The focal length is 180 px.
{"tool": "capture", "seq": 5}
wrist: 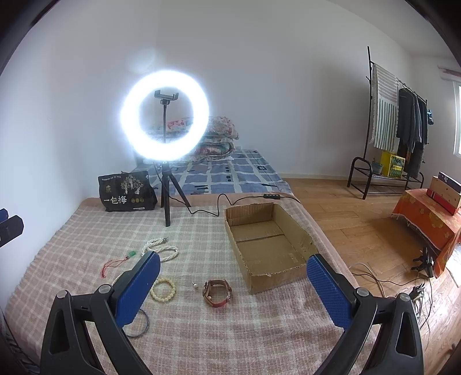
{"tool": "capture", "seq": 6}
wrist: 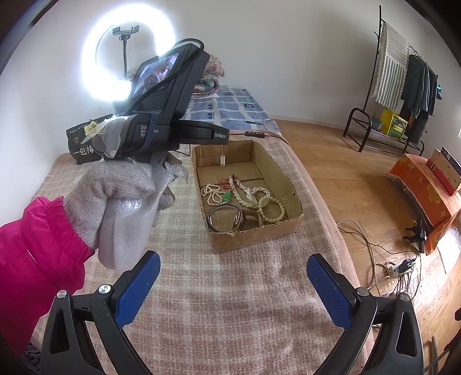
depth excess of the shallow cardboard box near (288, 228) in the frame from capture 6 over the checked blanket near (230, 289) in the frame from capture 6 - 3.9cm.
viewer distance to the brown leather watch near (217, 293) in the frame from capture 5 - 32.8cm.
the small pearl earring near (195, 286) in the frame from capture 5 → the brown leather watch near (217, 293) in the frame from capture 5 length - 4.8cm.
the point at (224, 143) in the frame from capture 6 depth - 16.5cm.
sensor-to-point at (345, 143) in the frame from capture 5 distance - 170.4cm.
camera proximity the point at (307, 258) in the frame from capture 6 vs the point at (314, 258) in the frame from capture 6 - The point at (314, 258) in the frame from capture 6.
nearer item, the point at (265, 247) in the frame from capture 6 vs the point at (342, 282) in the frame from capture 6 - The point at (342, 282) in the frame from capture 6.
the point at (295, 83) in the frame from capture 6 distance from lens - 136.8cm.
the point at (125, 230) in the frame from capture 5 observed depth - 50.0cm.
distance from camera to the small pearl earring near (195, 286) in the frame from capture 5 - 33.7cm.
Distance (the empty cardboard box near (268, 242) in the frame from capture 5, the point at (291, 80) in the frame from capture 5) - 169.1cm.
